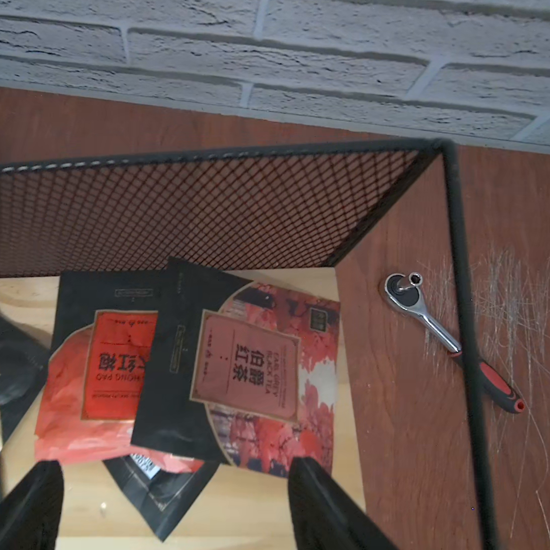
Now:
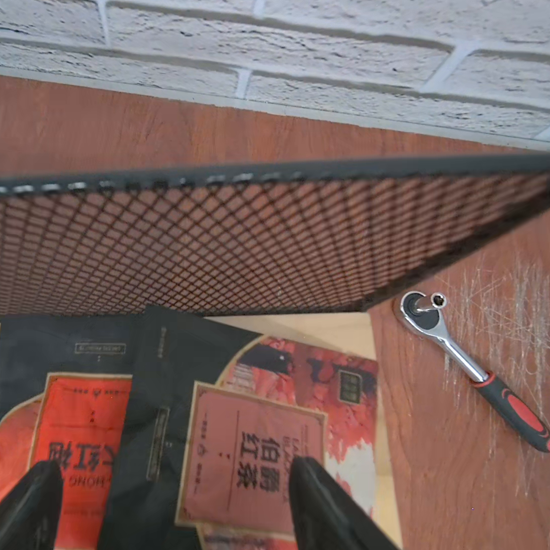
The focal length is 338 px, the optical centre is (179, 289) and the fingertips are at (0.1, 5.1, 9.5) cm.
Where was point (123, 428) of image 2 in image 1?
[152, 345]
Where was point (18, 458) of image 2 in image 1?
[77, 364]
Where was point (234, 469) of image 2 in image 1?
[231, 367]
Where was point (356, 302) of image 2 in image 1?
[323, 260]
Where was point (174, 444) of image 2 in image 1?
[189, 350]
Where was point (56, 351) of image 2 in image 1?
[101, 295]
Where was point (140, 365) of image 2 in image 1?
[163, 299]
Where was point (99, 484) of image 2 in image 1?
[136, 379]
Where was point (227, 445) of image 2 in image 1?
[226, 351]
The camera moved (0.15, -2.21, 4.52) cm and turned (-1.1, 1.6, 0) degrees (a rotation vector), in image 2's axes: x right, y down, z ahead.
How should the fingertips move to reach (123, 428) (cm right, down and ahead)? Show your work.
Same point in image 1: (152, 345)
Lens distortion: small
Without the rotation = (152, 345) rotated by (1.1, -1.6, 0) degrees = (143, 338)
Disparity in y = 338 - 428 = -90 px
Pixels from centre = 338 - 289 = 49 px
Depth = (focal length * move down - pixels from centre * move ahead) / disparity = (338 * (-2.21) - 49 * 4.52) / (-90) = (-746.98 - 221.48) / (-90) = -968.46 / (-90) = 10.8 cm
Right of the camera: about -1.8 cm
Down from the camera: about 4.1 cm
From the fingertips = (right, down, depth) - fingertips = (-1.8, 4.1, 10.8) - (0.1, 5.1, 9.5) = (-1.9, -1.0, 1.3) cm
Would closing now pinch that exact spot? no
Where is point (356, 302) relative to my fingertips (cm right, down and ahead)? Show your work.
Same point in image 1: (323, 260)
Lens distortion: small, but non-square pixels can throw off triangulation
Depth: about 12.7 cm
Right of the camera = (x - centre x) * depth / focal length = (356 - 179) * 12.7 / 338 = 6.7 cm
Down from the camera = (y - centre y) * depth / focal length = (302 - 289) * 12.7 / 338 = 0.5 cm
From the fingertips = (right, down, depth) - fingertips = (6.7, 0.5, 12.7) - (0.1, 5.1, 9.5) = (6.6, -4.6, 3.2) cm
Would closing now pinch that exact spot? no
